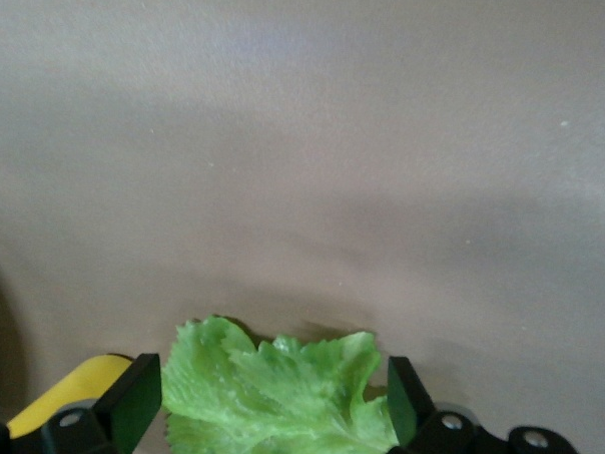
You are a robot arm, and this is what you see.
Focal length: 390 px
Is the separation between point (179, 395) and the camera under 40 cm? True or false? True.
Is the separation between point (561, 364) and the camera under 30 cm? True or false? True.
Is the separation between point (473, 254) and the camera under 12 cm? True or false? False.
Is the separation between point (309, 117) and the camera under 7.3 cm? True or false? False.
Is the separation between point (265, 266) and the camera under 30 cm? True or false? True.
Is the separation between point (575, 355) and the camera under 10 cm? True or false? False.
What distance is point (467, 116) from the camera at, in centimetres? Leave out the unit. 15.6
